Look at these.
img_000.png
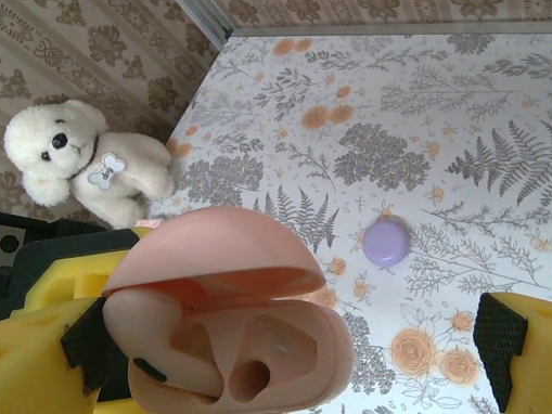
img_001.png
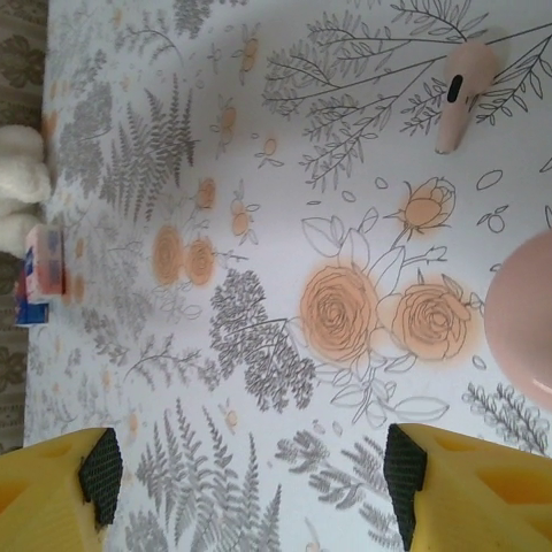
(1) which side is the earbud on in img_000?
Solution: Left
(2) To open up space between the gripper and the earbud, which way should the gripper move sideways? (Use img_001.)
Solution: Left
